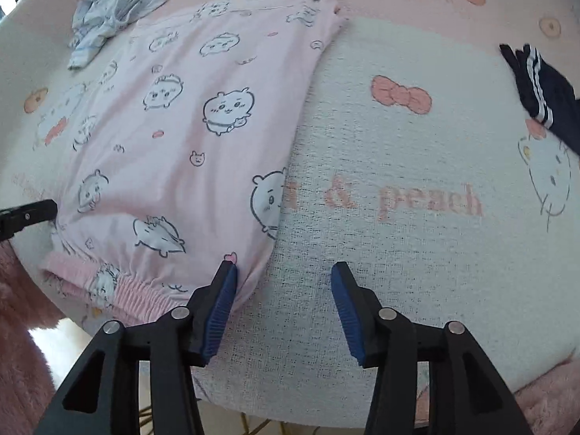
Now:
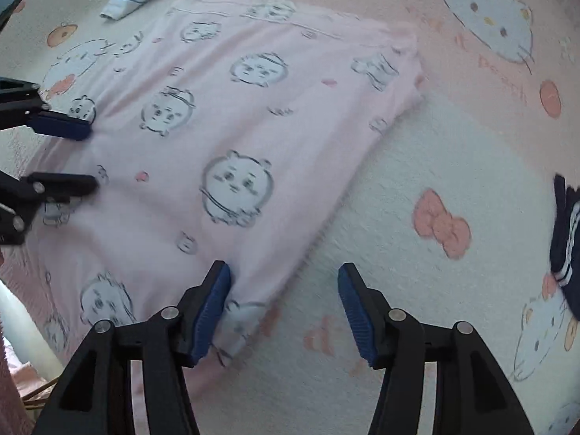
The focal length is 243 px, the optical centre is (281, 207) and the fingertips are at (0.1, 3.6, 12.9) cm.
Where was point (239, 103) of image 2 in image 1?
[215, 66]
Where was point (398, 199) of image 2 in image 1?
[354, 86]
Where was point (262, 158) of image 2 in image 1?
[242, 88]
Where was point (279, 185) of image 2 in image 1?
[259, 97]
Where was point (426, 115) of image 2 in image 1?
[355, 32]
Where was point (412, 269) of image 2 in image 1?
[390, 128]
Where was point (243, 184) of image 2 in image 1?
[233, 106]
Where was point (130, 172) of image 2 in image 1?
[146, 136]
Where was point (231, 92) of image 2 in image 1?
[206, 62]
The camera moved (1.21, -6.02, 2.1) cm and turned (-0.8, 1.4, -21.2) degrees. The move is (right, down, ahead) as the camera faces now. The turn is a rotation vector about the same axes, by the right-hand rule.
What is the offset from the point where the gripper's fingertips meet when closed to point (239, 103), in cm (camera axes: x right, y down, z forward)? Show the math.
Same point in image 1: (215, 66)
Lens distortion: too large to triangulate
Depth ≈ 15.0 cm
Right of the camera ≈ -2.7 cm
Down from the camera ≈ -7.0 cm
Offset = (right, down, depth) - fingertips = (-2.7, -7.0, 15.0) - (0.1, 3.6, 12.9) = (-2.8, -10.6, 2.1) cm
Between the fingers? no
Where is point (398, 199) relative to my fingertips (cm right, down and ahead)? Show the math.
Same point in image 1: (354, 86)
Lens distortion: too large to triangulate
Depth ≈ 14.9 cm
Right of the camera ≈ 7.9 cm
Down from the camera ≈ -0.5 cm
Offset = (right, down, depth) - fingertips = (7.9, -0.5, 14.9) - (0.1, 3.6, 12.9) = (7.8, -4.1, 2.0) cm
Between the fingers? no
